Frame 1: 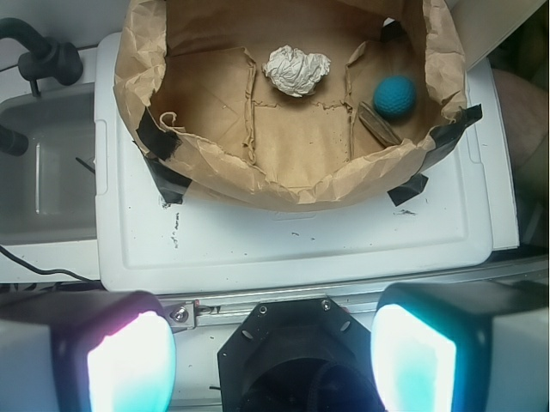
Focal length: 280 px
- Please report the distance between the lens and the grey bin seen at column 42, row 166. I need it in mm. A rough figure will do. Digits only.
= 417
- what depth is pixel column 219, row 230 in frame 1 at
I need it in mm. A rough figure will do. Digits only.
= 301
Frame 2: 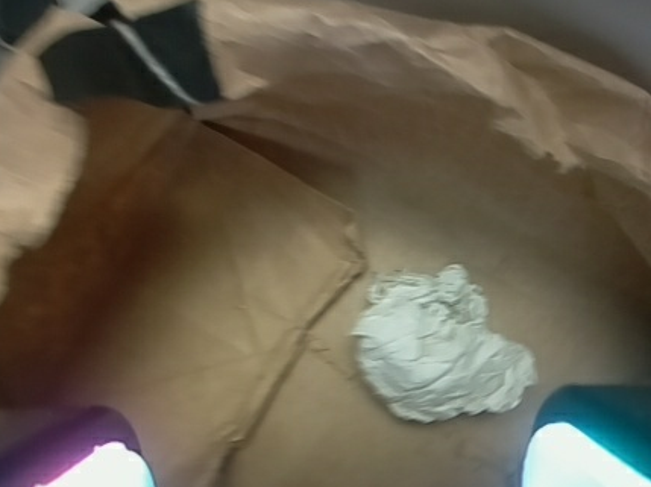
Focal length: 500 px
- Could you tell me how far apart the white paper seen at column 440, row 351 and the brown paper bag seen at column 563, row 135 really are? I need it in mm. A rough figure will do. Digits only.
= 81
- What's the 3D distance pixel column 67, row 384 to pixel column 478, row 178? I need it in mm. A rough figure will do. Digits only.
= 192
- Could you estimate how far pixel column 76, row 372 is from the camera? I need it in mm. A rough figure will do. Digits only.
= 208
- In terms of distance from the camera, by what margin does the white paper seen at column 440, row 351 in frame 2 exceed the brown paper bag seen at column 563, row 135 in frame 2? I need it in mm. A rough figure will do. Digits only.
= 49
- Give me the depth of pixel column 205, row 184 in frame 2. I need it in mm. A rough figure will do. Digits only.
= 221
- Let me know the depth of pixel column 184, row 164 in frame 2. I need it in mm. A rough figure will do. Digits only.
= 222
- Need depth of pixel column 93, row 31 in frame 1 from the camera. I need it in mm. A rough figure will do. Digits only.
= 323
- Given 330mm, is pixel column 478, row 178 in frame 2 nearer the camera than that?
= Yes
